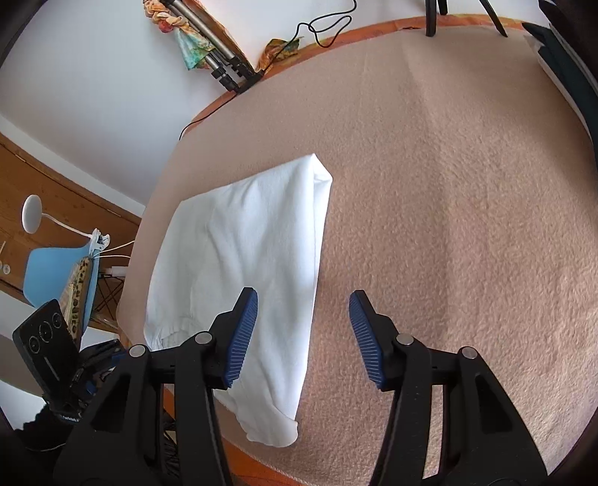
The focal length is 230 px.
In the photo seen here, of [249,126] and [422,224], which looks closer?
[422,224]

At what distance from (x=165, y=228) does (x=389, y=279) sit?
0.38 m

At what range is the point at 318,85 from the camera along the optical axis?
25.1cm

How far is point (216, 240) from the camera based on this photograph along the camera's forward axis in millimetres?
195

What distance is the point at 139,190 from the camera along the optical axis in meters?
1.23

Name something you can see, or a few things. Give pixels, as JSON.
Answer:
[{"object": "blue chair", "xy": [56, 268]}]

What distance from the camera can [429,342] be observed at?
0.340 ft

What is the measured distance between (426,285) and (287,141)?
0.20 m

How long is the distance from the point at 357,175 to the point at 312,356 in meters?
0.14

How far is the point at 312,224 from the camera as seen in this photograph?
6.20 inches

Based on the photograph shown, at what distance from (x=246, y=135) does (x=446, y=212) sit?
27.4 centimetres

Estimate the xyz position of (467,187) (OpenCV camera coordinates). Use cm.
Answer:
(10.8, -3.3, 11.8)

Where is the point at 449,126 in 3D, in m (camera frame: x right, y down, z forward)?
(0.116, -0.087, 0.137)

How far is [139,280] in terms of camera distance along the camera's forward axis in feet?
1.21

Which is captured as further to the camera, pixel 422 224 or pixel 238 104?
pixel 238 104

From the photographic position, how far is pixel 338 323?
13.7 centimetres

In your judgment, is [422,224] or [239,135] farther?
[239,135]

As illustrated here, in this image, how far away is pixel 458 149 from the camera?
0.421ft
